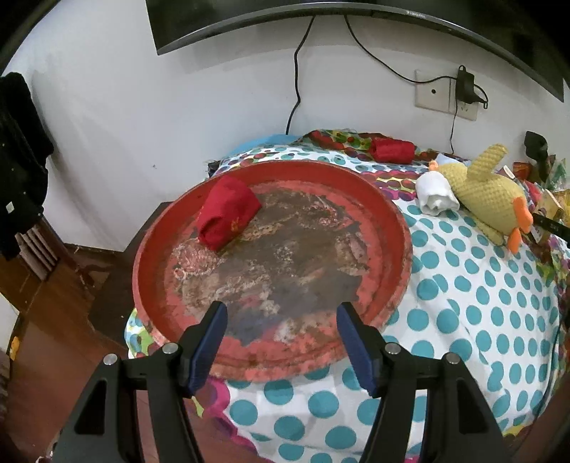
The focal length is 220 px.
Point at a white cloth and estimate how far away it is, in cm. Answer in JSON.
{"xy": [436, 196], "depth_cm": 24.0}
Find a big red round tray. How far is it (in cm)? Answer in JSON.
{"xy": [325, 242], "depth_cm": 25.8}
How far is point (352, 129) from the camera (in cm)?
41.6
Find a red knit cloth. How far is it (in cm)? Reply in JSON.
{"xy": [230, 204], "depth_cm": 26.6}
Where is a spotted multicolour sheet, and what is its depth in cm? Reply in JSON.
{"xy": [460, 279], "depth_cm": 18.8}
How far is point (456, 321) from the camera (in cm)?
14.7
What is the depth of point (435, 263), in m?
0.21
